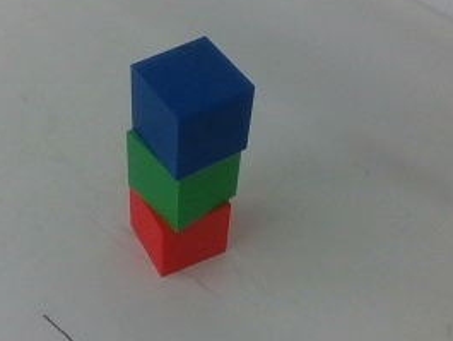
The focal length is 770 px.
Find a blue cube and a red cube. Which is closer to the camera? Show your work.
Blue cube: at (190, 86), depth ≈ 40.4 cm
Red cube: at (182, 247), depth ≈ 50.3 cm
Comparison: 40.4 < 50.3
Closer to the camera: blue cube
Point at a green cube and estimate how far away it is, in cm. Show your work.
Location: (187, 197)
Opposite edges: (129, 175), (231, 196)
Size in the image = √((231 − 129)² + (196 − 175)²) = 104 px
Physical size ≈ 6.4 cm
Depth = focal length × physical size ÷ size in the image = 770 × 6.4 ÷ 104 = 47.4 cm
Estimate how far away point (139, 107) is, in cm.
42.7
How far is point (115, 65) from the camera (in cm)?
64.3
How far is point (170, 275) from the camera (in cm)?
51.7
